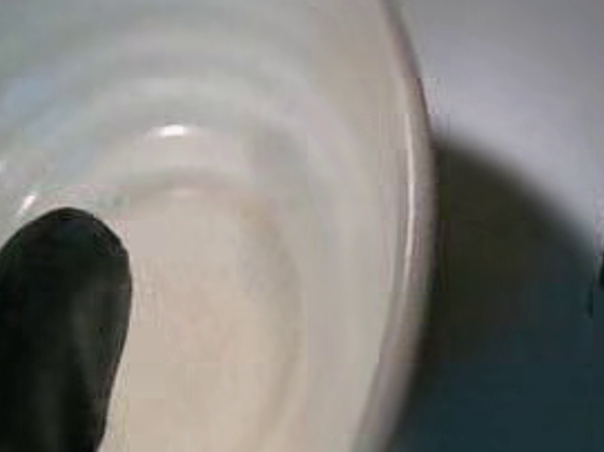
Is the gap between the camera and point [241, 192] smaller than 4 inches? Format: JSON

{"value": false}

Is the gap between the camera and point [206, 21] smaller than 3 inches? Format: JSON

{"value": false}

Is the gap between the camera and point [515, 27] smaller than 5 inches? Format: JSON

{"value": false}

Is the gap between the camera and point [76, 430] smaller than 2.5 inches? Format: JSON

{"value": false}

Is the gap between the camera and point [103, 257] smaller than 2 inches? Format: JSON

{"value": false}

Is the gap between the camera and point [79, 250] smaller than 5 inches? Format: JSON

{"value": true}

